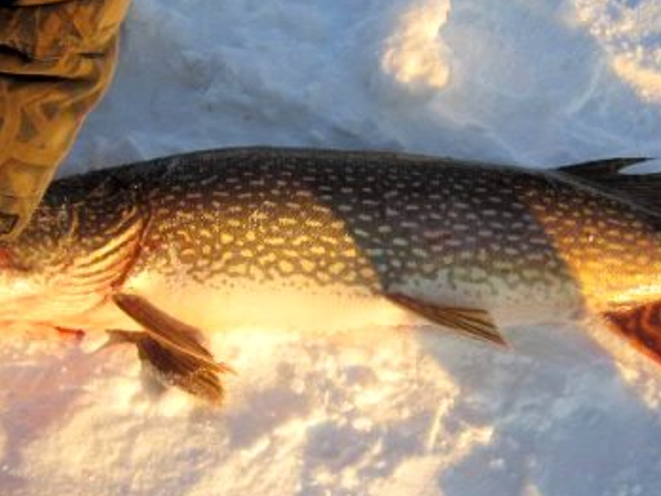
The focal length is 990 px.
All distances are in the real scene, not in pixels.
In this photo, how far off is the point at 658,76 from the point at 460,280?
44.3 inches

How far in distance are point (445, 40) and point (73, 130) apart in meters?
1.66

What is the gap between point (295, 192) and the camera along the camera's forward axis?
270 centimetres

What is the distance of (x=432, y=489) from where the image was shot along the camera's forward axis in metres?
2.61

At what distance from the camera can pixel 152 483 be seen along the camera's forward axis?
2.59 metres

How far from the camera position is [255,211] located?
2673 mm

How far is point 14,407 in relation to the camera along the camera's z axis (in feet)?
8.75

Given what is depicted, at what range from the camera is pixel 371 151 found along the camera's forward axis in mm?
2925

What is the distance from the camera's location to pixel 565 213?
9.20ft

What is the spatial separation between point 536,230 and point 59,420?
1393mm

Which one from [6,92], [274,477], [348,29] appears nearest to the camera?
[6,92]

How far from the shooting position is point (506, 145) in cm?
318

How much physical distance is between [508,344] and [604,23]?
128cm

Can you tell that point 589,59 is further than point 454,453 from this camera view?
Yes

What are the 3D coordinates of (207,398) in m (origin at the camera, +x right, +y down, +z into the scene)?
(-0.33, 0.40, 2.68)

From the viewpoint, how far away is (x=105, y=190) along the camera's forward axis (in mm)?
2679

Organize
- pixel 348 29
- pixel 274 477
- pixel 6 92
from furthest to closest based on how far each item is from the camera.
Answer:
1. pixel 348 29
2. pixel 274 477
3. pixel 6 92

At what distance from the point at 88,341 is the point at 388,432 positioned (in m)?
0.87

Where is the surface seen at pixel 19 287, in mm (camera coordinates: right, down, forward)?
(-798, 102, 2560)

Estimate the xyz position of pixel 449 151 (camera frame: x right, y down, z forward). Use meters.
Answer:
(0.38, -0.31, 3.19)

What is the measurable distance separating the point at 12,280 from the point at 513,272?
1339 millimetres

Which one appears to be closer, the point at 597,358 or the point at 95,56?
the point at 95,56

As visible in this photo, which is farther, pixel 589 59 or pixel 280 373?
pixel 589 59
